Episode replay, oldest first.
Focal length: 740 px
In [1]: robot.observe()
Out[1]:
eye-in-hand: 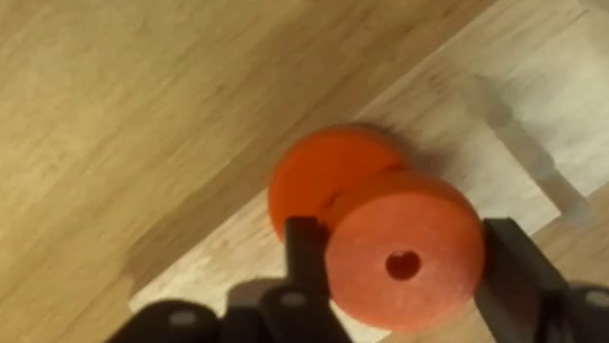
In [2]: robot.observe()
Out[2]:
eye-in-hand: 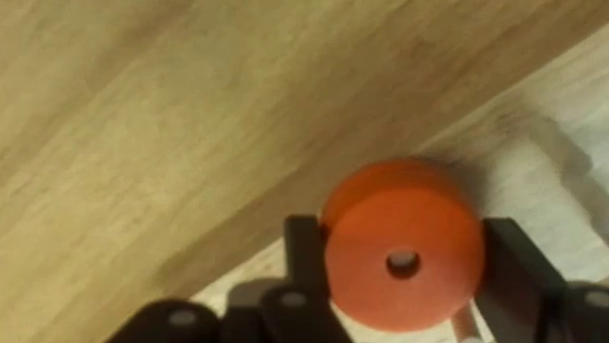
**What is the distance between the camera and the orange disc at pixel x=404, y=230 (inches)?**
6.2 inches

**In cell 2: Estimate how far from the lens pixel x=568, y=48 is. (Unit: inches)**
6.9 inches

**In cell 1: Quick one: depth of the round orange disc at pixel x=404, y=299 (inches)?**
6.3 inches

